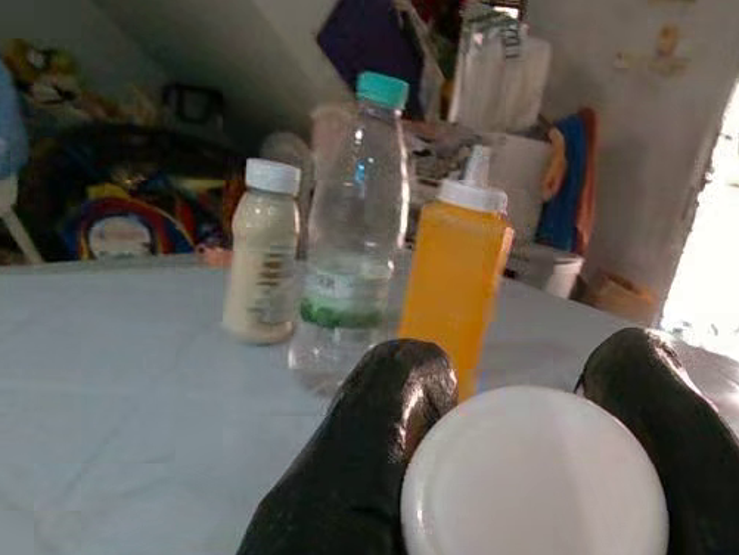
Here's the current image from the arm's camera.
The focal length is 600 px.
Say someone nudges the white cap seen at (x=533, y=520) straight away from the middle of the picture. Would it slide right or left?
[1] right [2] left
1
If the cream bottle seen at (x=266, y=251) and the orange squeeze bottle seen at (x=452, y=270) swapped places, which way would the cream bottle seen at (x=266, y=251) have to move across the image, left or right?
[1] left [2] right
2
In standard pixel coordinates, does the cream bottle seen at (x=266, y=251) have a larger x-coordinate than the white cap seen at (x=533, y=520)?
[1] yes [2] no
2
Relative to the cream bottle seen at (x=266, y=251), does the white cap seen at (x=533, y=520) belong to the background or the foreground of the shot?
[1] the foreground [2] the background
1
